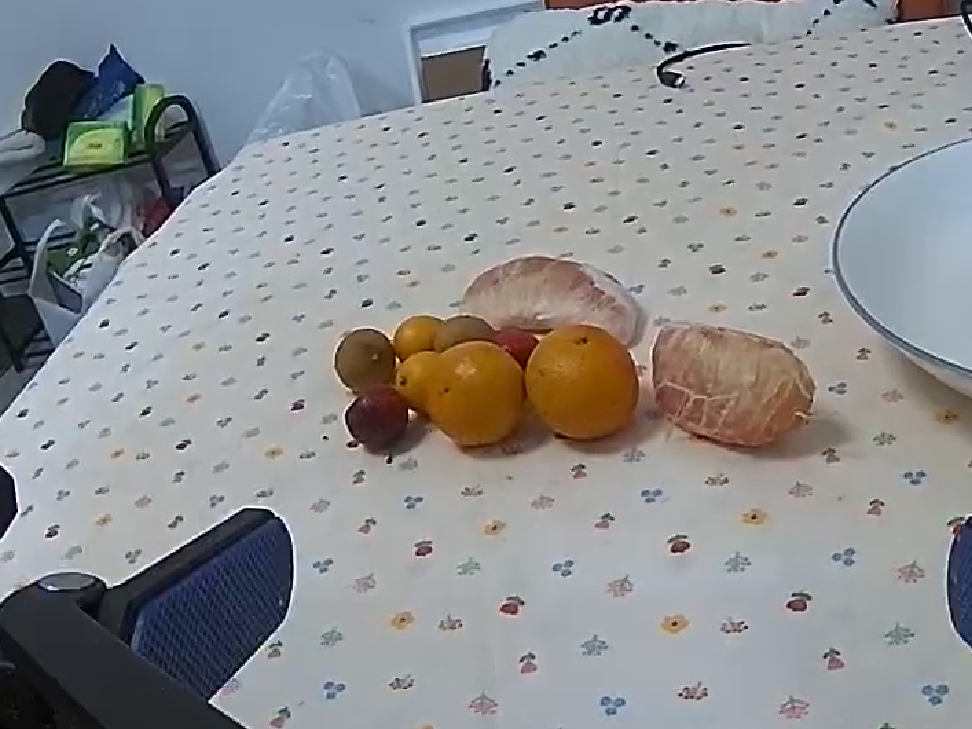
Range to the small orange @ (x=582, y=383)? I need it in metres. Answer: I'd estimate 0.357 metres.
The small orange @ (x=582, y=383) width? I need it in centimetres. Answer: About 4.0 centimetres, judging by the image.
